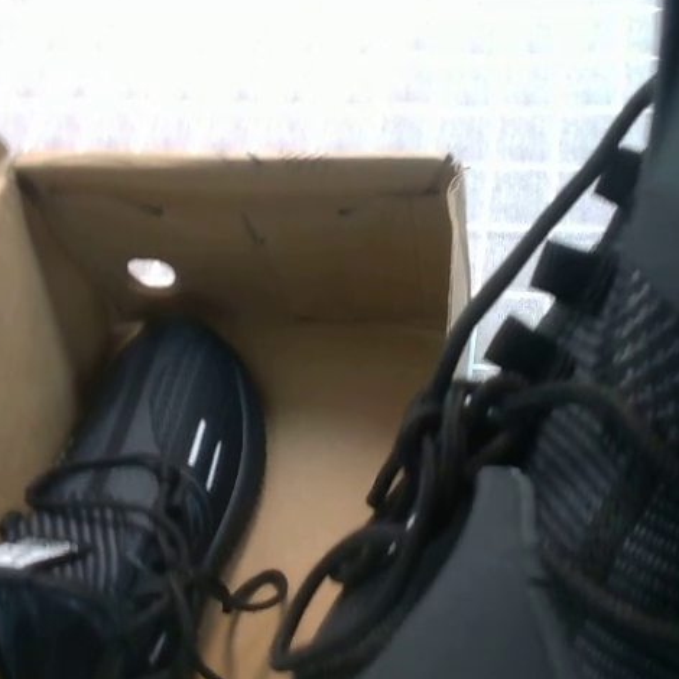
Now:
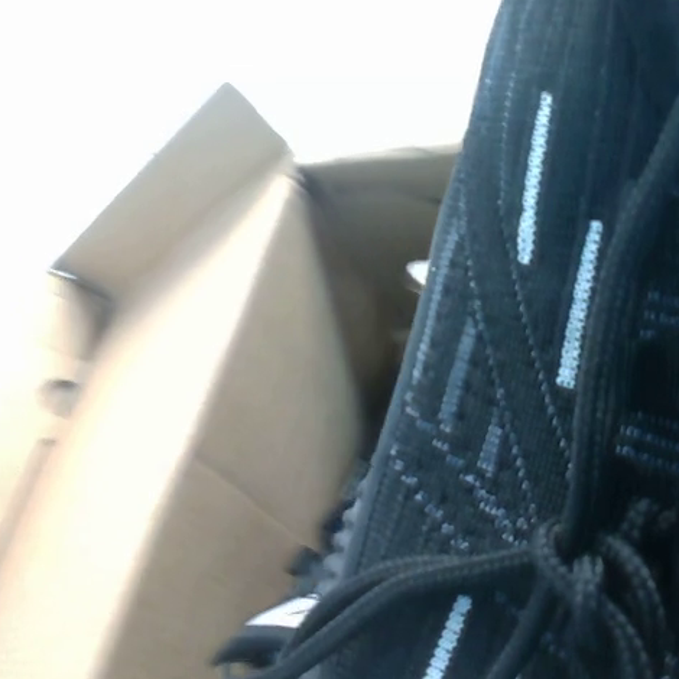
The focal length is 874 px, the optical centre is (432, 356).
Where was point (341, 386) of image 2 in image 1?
[55, 370]
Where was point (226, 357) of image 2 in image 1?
out of view
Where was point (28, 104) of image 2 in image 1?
out of view
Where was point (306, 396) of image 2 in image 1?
[18, 379]
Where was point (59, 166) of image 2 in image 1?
out of view
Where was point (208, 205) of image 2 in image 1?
out of view
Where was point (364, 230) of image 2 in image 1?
[80, 228]
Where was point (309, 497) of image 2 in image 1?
[20, 471]
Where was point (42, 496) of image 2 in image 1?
out of view
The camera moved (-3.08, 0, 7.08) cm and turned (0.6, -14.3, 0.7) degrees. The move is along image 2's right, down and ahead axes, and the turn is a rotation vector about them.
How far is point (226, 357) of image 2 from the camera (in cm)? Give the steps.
In image 1: out of view, so can't triangulate
Estimated depth ~ 32.8 cm
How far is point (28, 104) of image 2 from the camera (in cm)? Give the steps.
In image 1: out of view, so can't triangulate
Estimated depth ~ 44.2 cm
